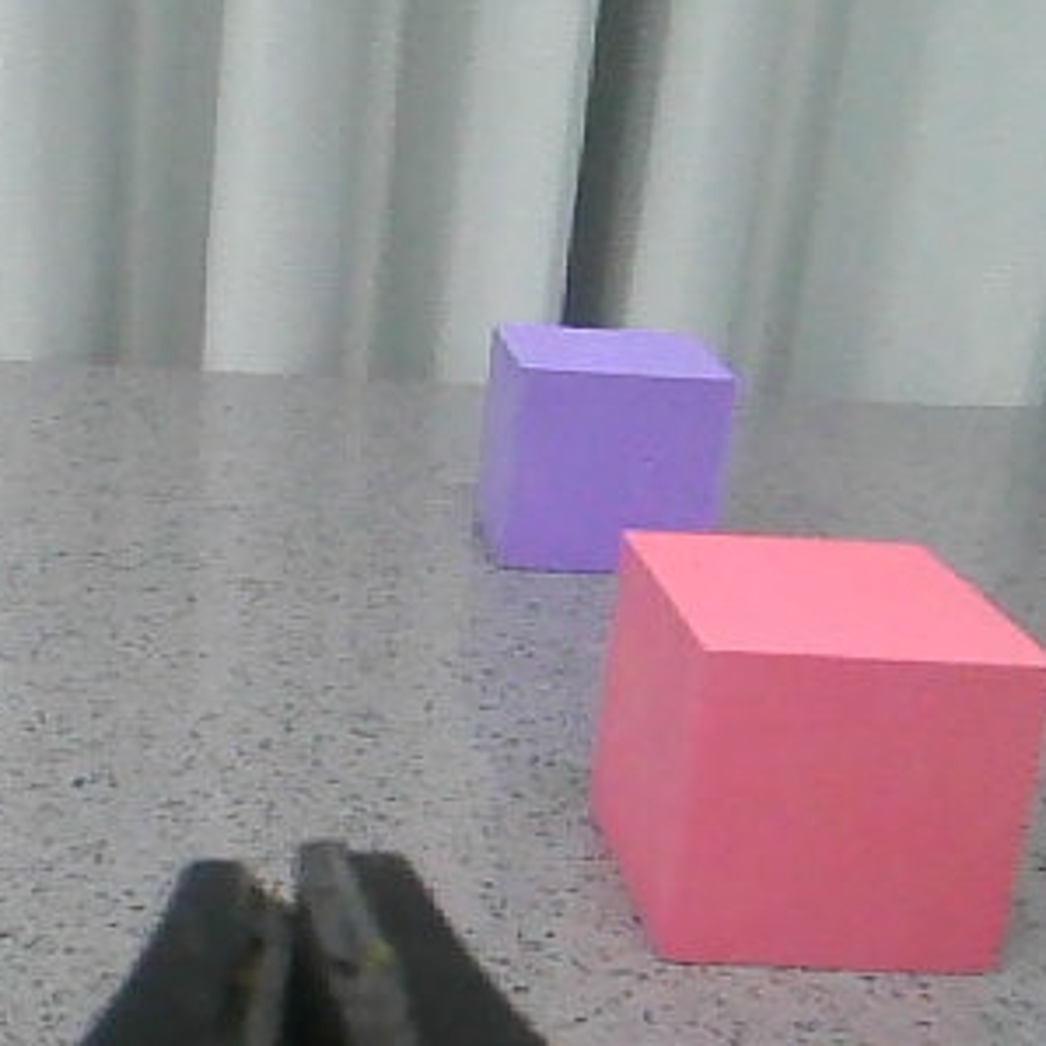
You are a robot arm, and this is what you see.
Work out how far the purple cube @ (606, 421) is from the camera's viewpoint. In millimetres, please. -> Roughly 482 mm
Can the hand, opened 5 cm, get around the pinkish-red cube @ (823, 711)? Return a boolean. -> False
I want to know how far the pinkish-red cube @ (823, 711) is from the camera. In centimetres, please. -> Roughly 28.8 cm
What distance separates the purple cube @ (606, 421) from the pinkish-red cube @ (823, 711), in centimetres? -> Roughly 20.4 cm
